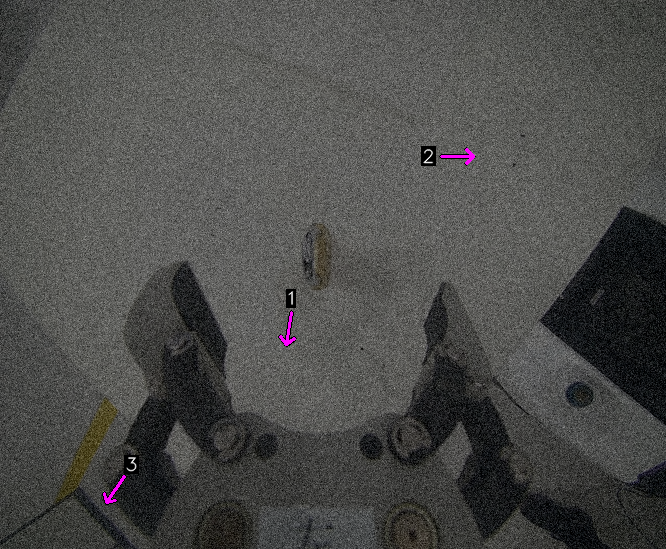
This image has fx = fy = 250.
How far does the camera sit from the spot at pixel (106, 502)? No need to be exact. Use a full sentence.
In this image, the depth of the spot at pixel (106, 502) is roughly 1238 millimeters.
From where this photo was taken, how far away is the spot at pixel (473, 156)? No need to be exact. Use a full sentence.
The distance from the camera to the spot at pixel (473, 156) comes out to 181 millimeters.
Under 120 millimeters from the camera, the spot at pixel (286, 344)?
no
